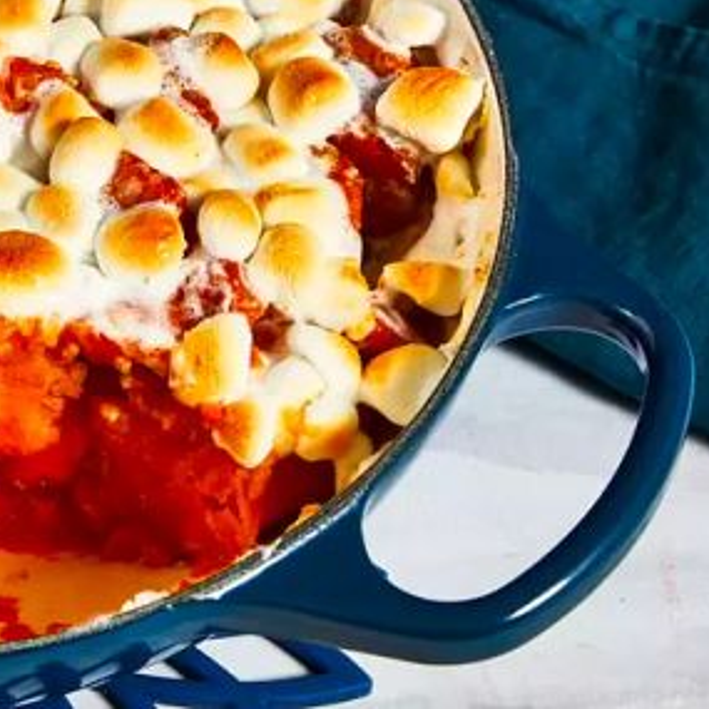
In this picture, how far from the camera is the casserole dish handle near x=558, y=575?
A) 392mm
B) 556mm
B)
